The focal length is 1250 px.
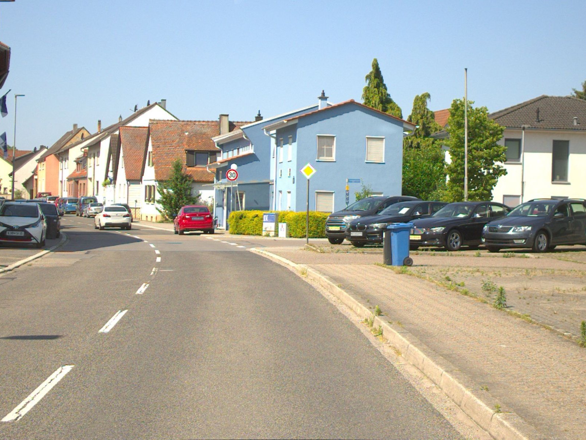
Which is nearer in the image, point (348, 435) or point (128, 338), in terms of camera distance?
point (348, 435)

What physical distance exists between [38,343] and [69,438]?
535 cm

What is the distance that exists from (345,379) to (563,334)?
3.49 metres

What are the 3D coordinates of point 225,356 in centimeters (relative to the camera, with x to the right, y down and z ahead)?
(-66, 132, 1223)

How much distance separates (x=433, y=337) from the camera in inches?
509

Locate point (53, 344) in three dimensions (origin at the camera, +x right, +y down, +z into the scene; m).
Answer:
(-2.51, 1.30, 13.15)

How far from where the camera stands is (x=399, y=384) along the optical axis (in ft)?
34.2

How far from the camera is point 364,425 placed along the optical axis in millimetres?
8652

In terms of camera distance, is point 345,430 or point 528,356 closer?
point 345,430

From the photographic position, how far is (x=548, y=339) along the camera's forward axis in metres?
12.8

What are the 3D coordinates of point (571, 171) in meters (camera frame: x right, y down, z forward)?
(14.32, -2.49, 64.88)

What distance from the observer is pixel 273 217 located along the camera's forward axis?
59.5 m

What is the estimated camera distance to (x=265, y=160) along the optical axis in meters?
72.3

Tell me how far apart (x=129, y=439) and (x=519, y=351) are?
16.0ft

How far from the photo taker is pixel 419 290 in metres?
19.0

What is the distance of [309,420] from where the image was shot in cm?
871

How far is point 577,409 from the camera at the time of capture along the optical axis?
8.65 meters

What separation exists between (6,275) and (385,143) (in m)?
38.7

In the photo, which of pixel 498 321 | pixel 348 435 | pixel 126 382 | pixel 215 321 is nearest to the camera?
pixel 348 435

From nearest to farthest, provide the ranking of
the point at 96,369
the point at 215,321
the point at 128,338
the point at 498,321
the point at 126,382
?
1. the point at 126,382
2. the point at 96,369
3. the point at 128,338
4. the point at 498,321
5. the point at 215,321

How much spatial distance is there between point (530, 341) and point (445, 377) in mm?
2251

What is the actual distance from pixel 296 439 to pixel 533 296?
33.1ft

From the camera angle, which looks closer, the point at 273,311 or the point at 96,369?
the point at 96,369
